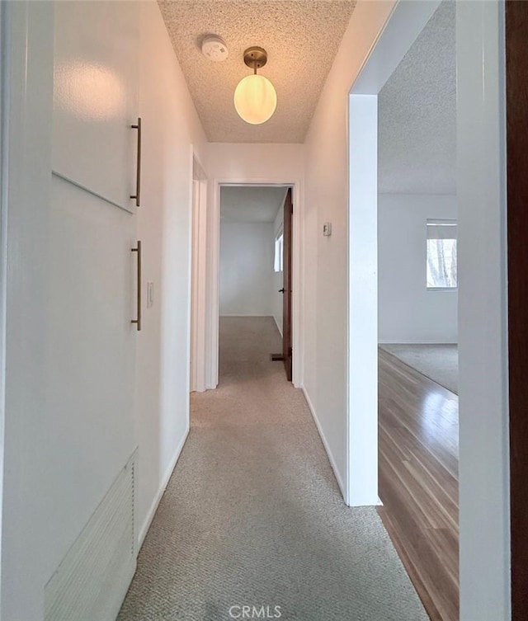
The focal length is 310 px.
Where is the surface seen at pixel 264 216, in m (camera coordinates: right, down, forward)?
(0.01, -2.36, 7.74)

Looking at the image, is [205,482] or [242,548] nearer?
[242,548]

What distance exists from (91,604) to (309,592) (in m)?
0.73

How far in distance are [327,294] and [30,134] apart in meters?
1.80

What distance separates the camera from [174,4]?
4.97 ft

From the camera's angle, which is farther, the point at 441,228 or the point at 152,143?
the point at 441,228

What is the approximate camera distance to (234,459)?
1.96 metres

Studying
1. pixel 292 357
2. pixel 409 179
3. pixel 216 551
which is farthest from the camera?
pixel 409 179

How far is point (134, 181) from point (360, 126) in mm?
1138

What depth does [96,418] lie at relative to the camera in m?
0.87

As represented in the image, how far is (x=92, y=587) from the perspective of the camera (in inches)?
33.3

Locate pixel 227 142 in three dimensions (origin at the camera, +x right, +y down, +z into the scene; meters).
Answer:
(-0.37, -1.71, 3.13)

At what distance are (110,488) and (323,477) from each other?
125 centimetres

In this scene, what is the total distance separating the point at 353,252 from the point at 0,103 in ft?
4.61

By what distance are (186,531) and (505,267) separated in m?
1.58

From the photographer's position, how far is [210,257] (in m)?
3.16

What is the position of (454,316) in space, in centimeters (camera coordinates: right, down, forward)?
(343, 10, 556)

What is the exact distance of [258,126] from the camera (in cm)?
281

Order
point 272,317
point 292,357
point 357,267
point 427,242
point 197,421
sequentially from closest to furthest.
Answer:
1. point 357,267
2. point 197,421
3. point 292,357
4. point 427,242
5. point 272,317

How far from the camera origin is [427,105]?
2.61m

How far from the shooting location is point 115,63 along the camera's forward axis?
0.95 meters

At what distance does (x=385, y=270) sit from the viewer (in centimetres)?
550

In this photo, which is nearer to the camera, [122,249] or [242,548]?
[122,249]
